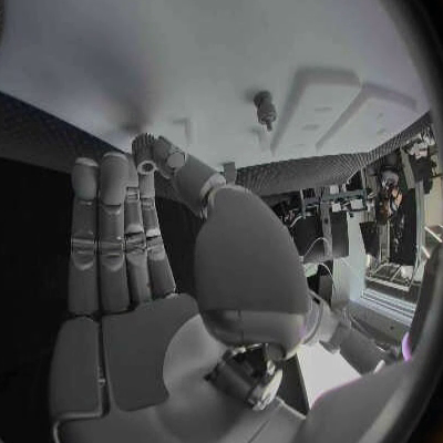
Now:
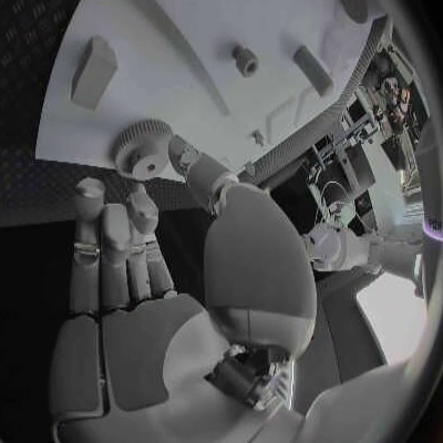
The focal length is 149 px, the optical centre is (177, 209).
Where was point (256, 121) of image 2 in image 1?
[274, 60]
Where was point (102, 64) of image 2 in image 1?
moved
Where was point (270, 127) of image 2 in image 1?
[293, 108]
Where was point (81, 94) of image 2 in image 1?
moved
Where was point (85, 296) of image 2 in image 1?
on the gripper
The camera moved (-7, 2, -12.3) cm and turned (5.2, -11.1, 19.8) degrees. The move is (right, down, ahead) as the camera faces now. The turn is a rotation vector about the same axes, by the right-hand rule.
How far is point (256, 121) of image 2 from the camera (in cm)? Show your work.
Same point in image 1: (274, 60)
Lens distortion: too large to triangulate
Estimated depth ≈ 17.7 cm
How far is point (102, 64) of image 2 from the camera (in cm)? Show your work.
Same point in image 1: it moved, so can't triangulate
Estimated depth ≈ 4.3 cm
